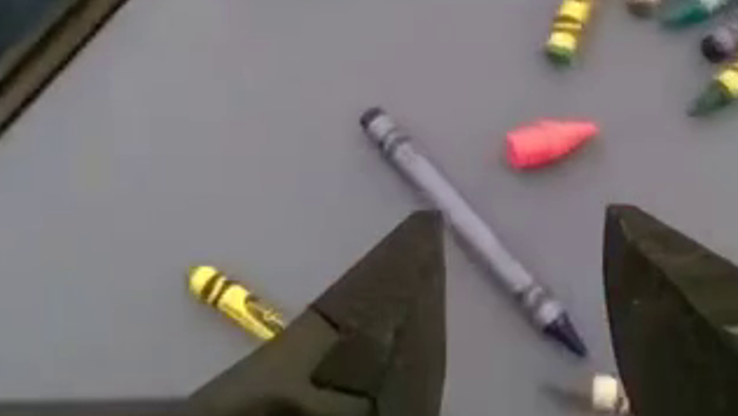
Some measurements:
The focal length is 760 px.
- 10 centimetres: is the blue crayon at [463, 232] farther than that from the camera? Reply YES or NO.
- YES
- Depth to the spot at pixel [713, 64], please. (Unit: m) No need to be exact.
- 0.22 metres
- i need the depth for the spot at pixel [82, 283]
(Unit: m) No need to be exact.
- 0.24 metres
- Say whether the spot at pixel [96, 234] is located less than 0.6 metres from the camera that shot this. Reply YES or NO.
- YES
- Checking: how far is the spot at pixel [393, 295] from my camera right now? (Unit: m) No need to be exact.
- 0.08 metres
